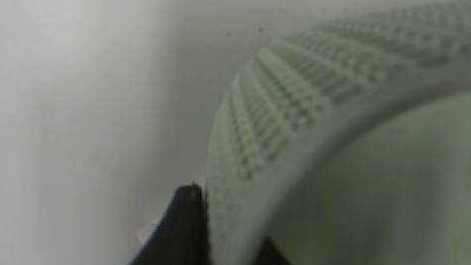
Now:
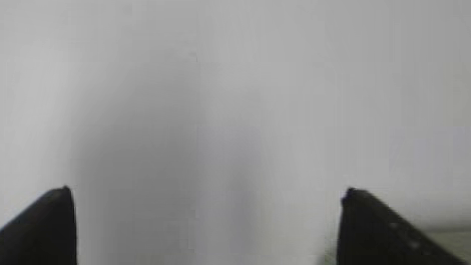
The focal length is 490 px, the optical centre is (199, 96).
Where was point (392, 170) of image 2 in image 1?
out of view
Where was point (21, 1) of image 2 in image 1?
out of view
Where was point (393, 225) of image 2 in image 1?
on the gripper
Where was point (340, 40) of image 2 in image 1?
out of view
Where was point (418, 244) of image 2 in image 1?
on the gripper
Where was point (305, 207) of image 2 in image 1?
out of view
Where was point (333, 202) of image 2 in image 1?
out of view
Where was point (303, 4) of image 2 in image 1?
out of view
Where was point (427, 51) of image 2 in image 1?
out of view
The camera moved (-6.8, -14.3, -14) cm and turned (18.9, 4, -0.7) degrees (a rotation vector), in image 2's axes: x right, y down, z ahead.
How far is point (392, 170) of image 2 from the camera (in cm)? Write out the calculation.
Match in image 1: out of view, so can't triangulate
Depth by eye ≈ 34.9 cm
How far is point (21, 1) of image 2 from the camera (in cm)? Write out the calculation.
Match in image 1: out of view, so can't triangulate
Depth by eye ≈ 31.3 cm
